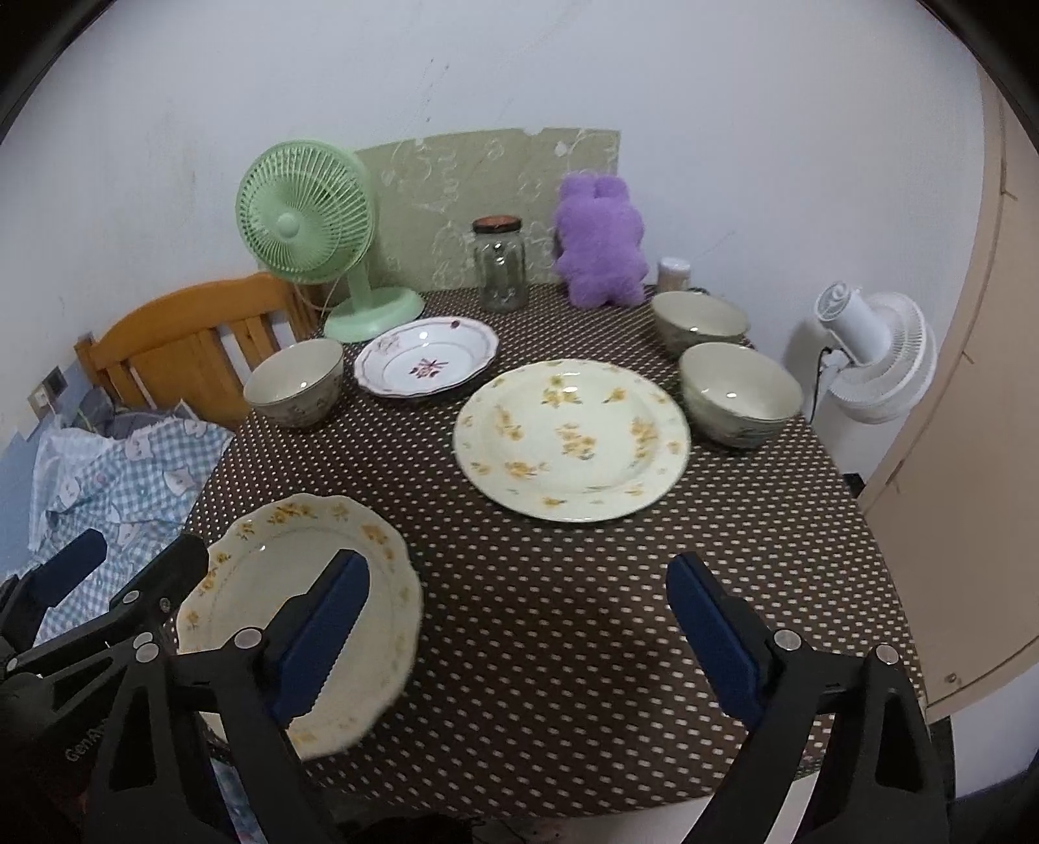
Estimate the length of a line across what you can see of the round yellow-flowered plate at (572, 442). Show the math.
True size: about 20.6 cm
Edge pixels: (453, 433), (690, 449)
Apparent size = sqrt((690 - 453)^2 + (449 - 433)^2) = 238 px
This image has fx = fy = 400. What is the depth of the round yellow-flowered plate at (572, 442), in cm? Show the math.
Distance = focal length * true size / apparent size = 400 * 20.6 / 238 = 34.6 cm
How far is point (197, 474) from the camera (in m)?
0.696
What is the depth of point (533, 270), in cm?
66.2
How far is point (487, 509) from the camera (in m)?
0.330
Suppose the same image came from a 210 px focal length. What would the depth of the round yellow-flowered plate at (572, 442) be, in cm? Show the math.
Distance = focal length * true size / apparent size = 210 * 20.6 / 238 = 18.2 cm
